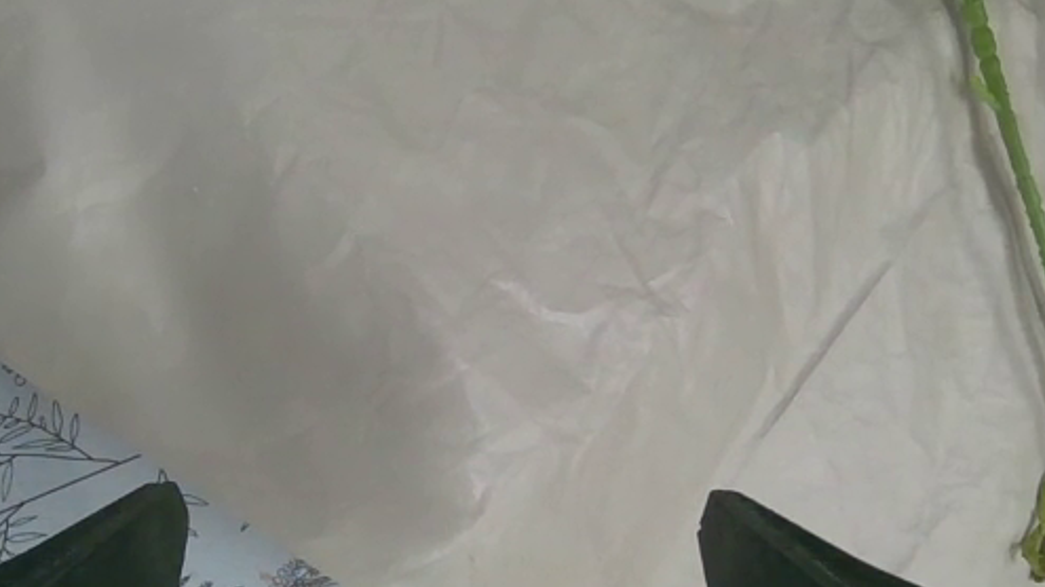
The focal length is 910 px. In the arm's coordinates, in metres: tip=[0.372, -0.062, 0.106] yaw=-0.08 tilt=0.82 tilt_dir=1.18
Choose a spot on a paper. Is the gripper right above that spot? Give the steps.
Paper: pixel (452, 188)
Spot straight below the gripper: (362, 441)
Gap right in the picture ≈ 0.024 m
Gap up in the picture ≈ 0.060 m
Picture right, in the arm's axes = (cos(yaw), sin(yaw)) = (cos(-0.08), sin(-0.08)) = (0.997, -0.080)
Picture up, in the arm's axes = (-sin(yaw), cos(yaw)) = (0.080, 0.997)
Move = gap right · picture right + gap up · picture up = 0.024 · (0.997, -0.080) + 0.060 · (0.080, 0.997) = (0.029, 0.058) m
Target = tip + move = (0.372, -0.062) + (0.029, 0.058) = (0.401, -0.004) m
Length of the move = √(0.029² + 0.058²) = 0.065 m
Lined up (within 0.02 m)? 0.065 ≥ 0.02, so no
